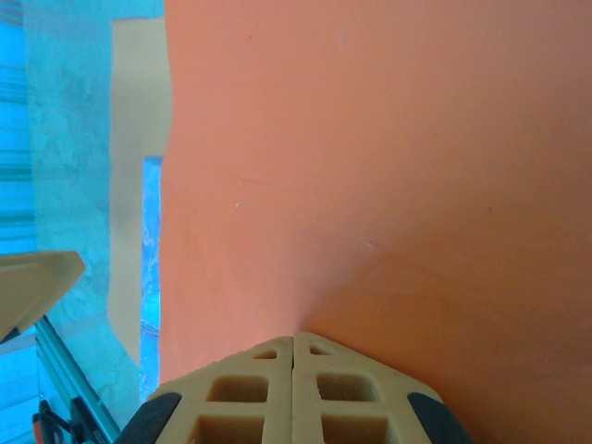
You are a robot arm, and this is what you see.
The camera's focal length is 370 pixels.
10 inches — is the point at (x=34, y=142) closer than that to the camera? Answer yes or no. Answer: No.
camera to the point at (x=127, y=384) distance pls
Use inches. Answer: 14.4 inches.
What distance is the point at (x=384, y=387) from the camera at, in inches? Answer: 2.6 inches.
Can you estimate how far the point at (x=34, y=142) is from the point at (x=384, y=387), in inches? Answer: 23.6 inches.
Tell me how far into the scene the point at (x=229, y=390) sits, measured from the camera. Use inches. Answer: 2.9 inches.
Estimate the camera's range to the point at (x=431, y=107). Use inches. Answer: 2.8 inches.
